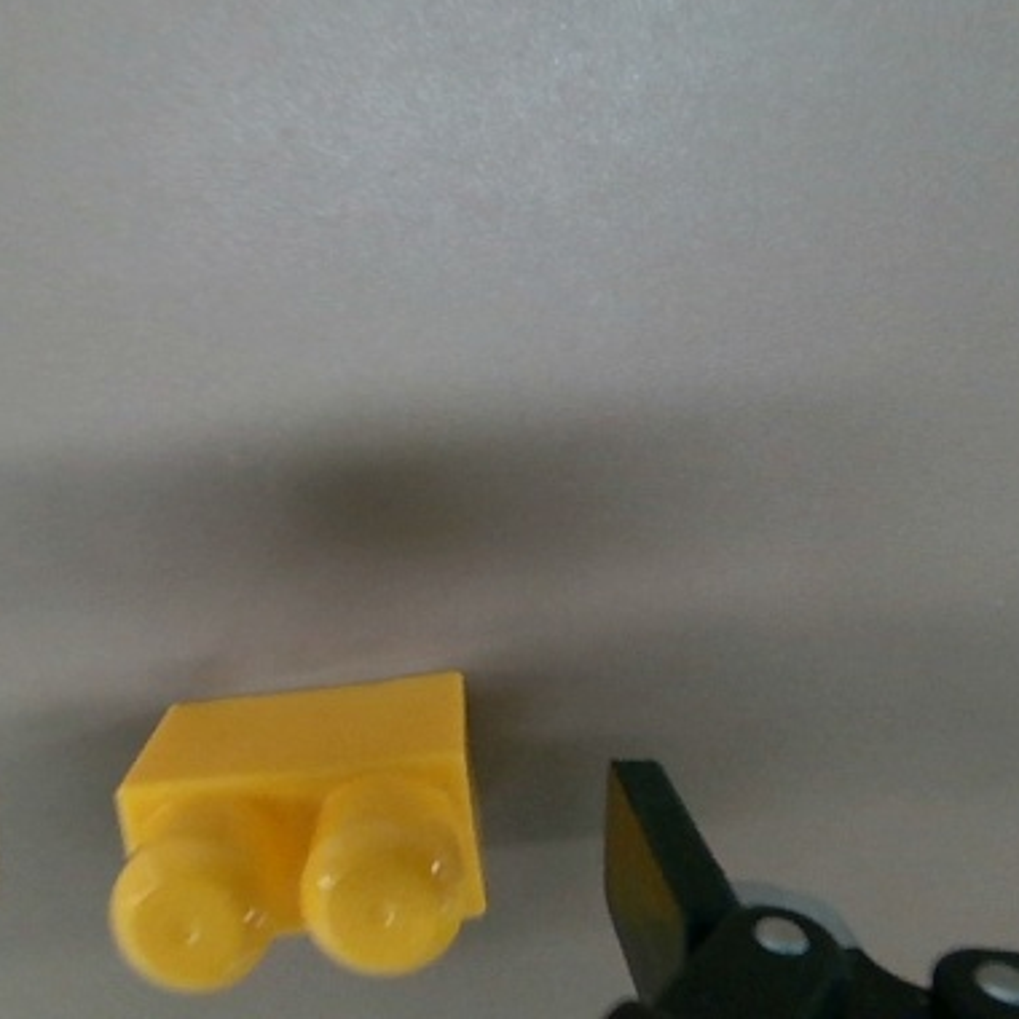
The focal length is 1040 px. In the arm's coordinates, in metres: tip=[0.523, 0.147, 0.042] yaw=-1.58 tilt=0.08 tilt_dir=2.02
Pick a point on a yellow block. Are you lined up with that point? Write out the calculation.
Yellow block: at (312, 811)
Spot straight below the gripper: (339, 656)
Error right in the picture ≈ -0.001 m
Error up in the picture ≈ -0.013 m
Picture right, in the arm's axes = (cos(yaw), sin(yaw)) = (cos(-1.58), sin(-1.58)) = (-0.009, -1.000)
Picture up, in the arm's axes = (-sin(yaw), cos(yaw)) = (1.000, -0.009)
Move = error right × picture right + error up × picture up = -0.001 × (-0.009, -1.000) + (-0.013) × (1.000, -0.009) = (-0.013, 0.001) m
Target = tip + move = (0.523, 0.147) + (-0.013, 0.001) = (0.510, 0.148) m
Length of the move = √((-0.013)² + 0.001²) = 0.013 m
Lined up (within 0.02 m)? 0.013 < 0.02, so yes
